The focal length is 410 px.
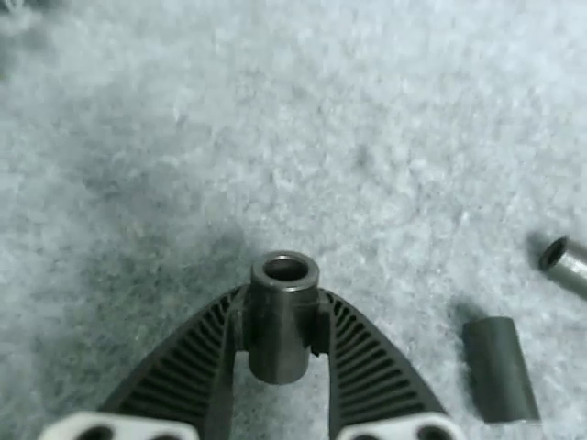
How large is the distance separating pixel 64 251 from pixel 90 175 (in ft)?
0.108

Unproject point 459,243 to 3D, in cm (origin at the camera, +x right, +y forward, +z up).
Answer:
(6.6, 17.6, -1.0)

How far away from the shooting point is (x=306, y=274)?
0.388 feet

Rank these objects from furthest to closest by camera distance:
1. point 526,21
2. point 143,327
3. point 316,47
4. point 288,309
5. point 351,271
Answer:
point 526,21, point 316,47, point 351,271, point 143,327, point 288,309

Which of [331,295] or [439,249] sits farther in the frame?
[439,249]

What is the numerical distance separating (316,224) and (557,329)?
0.104 metres

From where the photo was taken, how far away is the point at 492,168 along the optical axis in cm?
20.0

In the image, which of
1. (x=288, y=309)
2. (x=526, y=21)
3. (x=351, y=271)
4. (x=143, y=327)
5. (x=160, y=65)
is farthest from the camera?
(x=526, y=21)

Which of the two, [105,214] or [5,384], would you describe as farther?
[105,214]

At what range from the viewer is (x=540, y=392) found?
0.151m

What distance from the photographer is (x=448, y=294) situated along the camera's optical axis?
0.164m

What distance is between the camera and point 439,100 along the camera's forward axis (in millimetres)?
217

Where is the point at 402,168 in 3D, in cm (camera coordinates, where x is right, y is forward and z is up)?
(4.5, 19.1, 2.4)

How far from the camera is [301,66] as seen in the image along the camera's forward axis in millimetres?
213

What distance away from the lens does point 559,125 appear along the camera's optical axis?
8.76 inches

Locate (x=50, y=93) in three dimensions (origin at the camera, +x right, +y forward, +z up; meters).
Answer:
(-0.110, 0.181, 0.055)

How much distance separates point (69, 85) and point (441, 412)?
193mm

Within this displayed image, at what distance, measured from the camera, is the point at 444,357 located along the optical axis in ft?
0.499

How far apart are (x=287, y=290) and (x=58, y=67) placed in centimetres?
16.0

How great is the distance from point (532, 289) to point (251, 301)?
0.123m

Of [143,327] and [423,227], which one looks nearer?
[143,327]

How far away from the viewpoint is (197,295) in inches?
5.85

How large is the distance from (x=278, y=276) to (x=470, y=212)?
0.343 feet
